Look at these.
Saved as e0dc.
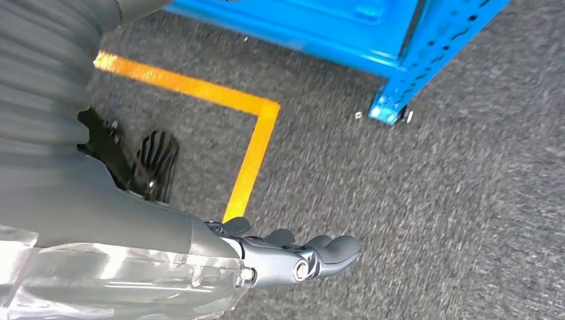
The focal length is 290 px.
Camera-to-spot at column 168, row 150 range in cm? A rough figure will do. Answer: About 75 cm.
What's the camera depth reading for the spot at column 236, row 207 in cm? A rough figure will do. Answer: About 74 cm.
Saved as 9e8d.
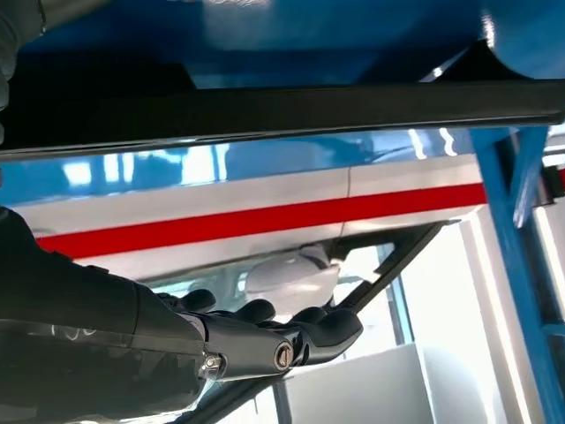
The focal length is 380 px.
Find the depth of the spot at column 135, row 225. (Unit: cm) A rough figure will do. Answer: About 48 cm.
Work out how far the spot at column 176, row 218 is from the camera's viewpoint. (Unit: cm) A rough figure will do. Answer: About 50 cm.
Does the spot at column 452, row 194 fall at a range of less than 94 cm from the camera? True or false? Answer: True.
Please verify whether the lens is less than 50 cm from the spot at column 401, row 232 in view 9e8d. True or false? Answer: False.
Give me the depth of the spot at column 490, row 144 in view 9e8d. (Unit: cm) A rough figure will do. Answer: About 44 cm.
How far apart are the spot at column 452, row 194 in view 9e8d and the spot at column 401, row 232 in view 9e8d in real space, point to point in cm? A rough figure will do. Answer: About 29 cm.
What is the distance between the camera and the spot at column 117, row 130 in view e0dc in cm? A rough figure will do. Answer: About 78 cm.
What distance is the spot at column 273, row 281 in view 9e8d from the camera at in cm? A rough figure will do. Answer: About 71 cm.
